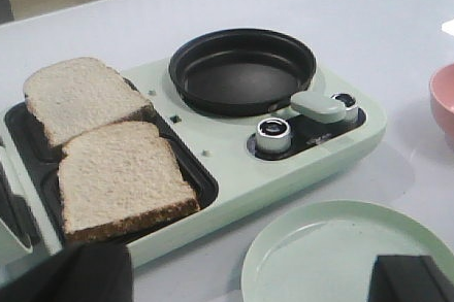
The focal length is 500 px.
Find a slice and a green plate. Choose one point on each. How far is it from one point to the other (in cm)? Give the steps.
Slice: at (123, 185), depth ≈ 43.7 cm
Green plate: at (306, 273), depth ≈ 44.3 cm
Offset in the image plane ≈ 17.7 cm
Depth offset = 44.3 - 43.7 = 0.6 cm
Distance = √(offset in the image plane² + depth offset²) = √(17.7² + 0.6²) = 17.7 cm
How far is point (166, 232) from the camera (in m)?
0.415
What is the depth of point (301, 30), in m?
0.795
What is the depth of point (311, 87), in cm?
56.6
